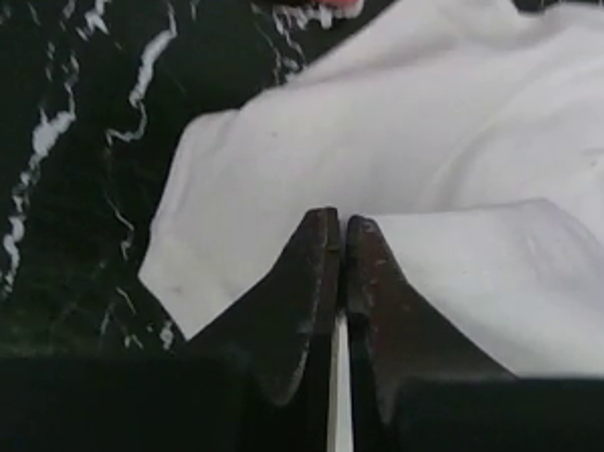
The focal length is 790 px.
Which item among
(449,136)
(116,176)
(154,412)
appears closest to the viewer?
(154,412)

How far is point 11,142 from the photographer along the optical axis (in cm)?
42.3

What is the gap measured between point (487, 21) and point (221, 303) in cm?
24.0

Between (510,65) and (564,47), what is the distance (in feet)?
0.141

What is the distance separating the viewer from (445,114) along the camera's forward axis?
18.29 inches

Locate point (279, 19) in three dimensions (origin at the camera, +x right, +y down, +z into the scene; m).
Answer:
(-0.013, -0.123, 0.461)

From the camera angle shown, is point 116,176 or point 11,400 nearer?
point 11,400

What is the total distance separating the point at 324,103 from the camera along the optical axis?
17.81 inches

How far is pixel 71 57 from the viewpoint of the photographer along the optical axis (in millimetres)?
437

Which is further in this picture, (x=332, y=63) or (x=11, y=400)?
(x=332, y=63)

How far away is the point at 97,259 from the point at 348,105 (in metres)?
0.162

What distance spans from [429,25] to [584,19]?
111mm

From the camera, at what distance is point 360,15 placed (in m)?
0.471

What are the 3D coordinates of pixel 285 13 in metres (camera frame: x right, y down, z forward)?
(-0.009, -0.128, 0.463)

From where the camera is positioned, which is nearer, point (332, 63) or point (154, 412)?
point (154, 412)

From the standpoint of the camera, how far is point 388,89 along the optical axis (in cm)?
46.0

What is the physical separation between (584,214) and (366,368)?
1.380 feet

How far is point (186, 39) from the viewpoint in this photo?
0.450 m

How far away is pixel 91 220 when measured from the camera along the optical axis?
42.3cm

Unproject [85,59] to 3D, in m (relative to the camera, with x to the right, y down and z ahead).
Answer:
(-0.119, -0.093, 0.438)

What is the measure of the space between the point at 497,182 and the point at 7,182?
0.273 m

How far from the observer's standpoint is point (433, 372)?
0.080 meters

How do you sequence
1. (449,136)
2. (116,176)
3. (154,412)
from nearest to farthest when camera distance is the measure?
1. (154,412)
2. (116,176)
3. (449,136)
